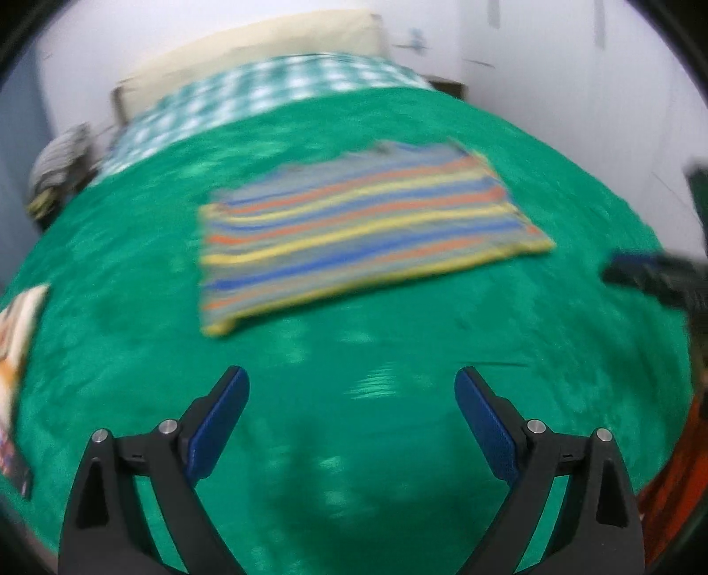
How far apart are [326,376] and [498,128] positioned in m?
0.69

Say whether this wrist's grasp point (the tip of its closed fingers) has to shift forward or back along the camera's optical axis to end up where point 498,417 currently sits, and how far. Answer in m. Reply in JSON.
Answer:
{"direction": "back", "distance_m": 0.056}

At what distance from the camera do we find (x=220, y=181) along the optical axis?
1.417 ft

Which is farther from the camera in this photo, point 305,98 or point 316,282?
point 305,98

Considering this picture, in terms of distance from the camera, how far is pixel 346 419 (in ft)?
0.57

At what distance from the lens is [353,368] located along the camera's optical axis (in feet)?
0.65

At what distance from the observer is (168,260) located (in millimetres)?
298

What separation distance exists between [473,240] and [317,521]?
293 mm

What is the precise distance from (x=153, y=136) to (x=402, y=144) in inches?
54.67

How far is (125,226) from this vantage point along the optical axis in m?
0.39

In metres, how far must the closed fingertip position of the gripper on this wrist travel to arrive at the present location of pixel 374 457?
0.08

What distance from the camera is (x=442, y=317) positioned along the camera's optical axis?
221 mm

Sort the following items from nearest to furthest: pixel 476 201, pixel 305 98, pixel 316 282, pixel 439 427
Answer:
pixel 439 427 → pixel 316 282 → pixel 476 201 → pixel 305 98

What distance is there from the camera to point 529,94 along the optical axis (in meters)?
1.15

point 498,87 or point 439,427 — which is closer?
point 439,427

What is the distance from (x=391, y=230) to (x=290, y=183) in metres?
0.18

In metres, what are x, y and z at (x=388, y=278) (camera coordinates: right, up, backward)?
(0.033, 0.011, -0.246)

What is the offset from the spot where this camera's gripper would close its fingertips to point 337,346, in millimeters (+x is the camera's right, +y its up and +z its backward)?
(-11, -10, -81)

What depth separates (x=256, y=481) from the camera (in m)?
0.14

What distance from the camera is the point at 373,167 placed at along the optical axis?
382 mm

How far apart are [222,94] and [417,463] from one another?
1607mm

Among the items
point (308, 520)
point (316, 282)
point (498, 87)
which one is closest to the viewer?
point (308, 520)

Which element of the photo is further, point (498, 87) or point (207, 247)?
point (498, 87)

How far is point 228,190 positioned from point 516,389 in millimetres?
457

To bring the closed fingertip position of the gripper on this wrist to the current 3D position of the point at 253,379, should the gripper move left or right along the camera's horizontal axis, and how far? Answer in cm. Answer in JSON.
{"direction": "left", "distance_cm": 7.6}

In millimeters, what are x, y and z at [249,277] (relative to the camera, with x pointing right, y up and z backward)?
(-101, 14, -257)

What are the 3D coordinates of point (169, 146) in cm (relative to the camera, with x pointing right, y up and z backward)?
(-69.9, 55.6, -76.3)
